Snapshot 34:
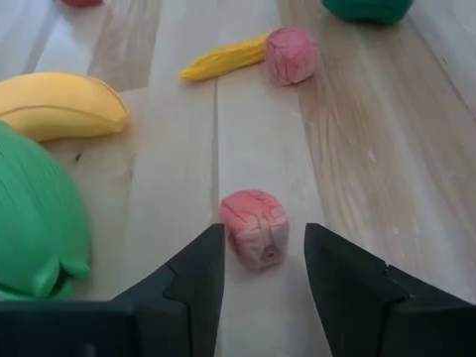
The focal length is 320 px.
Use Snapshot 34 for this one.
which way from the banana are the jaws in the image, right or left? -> right
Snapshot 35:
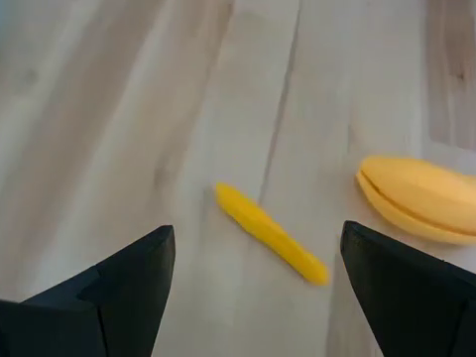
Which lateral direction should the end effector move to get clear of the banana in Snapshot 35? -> left
